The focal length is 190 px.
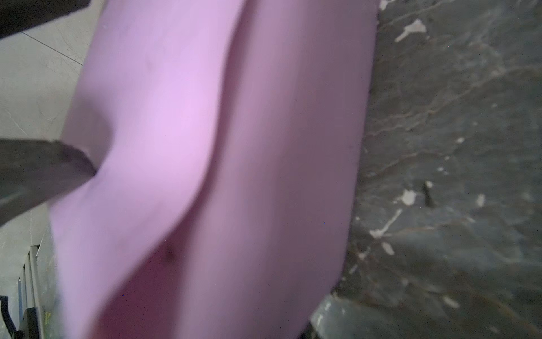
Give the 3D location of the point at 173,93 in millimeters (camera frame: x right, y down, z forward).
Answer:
(-19, -16, 43)

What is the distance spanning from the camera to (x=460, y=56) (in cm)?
7.5

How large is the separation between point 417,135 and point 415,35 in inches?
1.78

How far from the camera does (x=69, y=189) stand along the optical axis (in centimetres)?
6.0

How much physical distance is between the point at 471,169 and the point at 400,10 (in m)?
0.077

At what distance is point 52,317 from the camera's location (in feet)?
0.893

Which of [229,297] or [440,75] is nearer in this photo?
[229,297]

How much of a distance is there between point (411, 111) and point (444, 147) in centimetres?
1.8

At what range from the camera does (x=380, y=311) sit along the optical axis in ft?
0.235

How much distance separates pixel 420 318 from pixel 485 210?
40mm

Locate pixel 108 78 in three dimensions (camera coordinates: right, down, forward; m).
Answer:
(-0.054, -0.031, 0.068)

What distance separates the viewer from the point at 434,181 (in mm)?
71

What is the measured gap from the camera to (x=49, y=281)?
322mm

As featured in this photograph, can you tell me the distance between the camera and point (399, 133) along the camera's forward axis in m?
0.081

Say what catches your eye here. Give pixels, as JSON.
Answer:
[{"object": "paper", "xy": [205, 117]}]

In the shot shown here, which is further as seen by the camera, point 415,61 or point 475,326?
point 415,61

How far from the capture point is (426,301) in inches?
2.58
